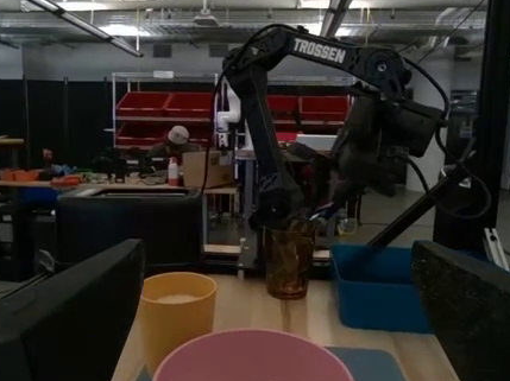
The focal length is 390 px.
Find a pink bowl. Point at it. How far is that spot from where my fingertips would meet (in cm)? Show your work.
Where the fingertips would meet: at (286, 260), depth ≈ 11.0 cm
Pink bowl: at (228, 362), depth ≈ 34.8 cm
Forward = object depth - fingertip depth = 34.8 - 11.0 = 23.8 cm
Right of the fingertips ≈ -3.0 cm
Down from the fingertips ≈ 13.5 cm
Total distance = √(forward² + right² + down²) = √(23.8² + (-3.0)² + 13.5²) = 27.5 cm
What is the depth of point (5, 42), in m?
4.550
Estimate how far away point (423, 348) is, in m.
0.472
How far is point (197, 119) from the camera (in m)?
3.638
